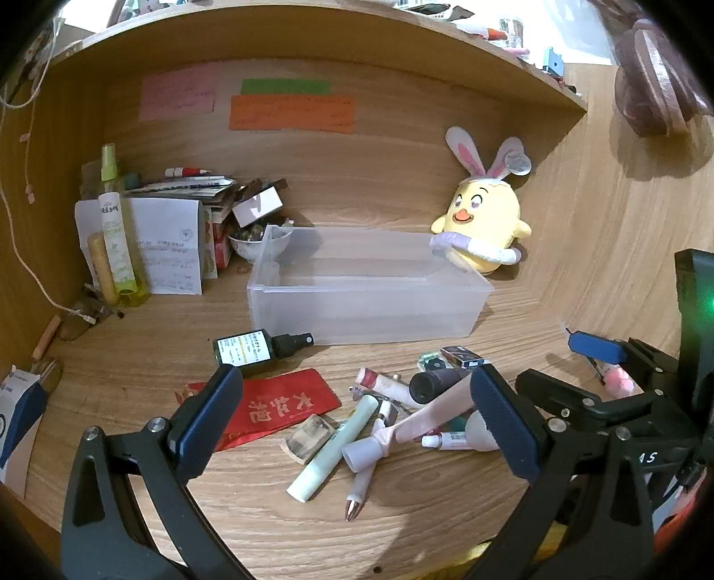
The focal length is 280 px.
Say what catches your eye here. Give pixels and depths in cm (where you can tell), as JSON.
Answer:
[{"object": "clear plastic bin", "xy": [366, 308]}, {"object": "dark spray bottle", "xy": [250, 348], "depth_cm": 21.9}, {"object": "tall yellow-green bottle", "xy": [118, 232]}, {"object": "yellow plush chick", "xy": [482, 228], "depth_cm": 41.2}, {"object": "red envelope", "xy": [272, 408], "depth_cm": 20.3}, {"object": "pink tube", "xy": [429, 417], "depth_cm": 18.9}]

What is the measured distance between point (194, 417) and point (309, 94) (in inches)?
18.41

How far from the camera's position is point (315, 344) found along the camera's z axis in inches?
11.10

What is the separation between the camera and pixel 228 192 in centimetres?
35.4

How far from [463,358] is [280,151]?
1.350 feet

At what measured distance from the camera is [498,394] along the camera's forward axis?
0.269ft

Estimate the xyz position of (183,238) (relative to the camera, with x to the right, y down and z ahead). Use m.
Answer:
(-0.219, -0.063, 0.292)

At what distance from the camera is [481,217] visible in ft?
1.354

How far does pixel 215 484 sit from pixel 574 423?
0.227 m

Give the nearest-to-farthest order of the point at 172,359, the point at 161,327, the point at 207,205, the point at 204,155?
the point at 172,359 → the point at 161,327 → the point at 207,205 → the point at 204,155

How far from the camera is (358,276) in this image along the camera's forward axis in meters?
0.424

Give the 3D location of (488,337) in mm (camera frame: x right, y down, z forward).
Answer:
(173, 63, 327)

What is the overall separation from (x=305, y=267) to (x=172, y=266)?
7.72 inches

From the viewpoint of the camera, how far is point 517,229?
37.7 cm

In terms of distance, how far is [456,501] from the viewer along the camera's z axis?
149 mm

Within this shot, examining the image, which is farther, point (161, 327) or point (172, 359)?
point (161, 327)

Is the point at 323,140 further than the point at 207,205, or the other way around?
the point at 323,140

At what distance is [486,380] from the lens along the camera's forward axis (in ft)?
0.306
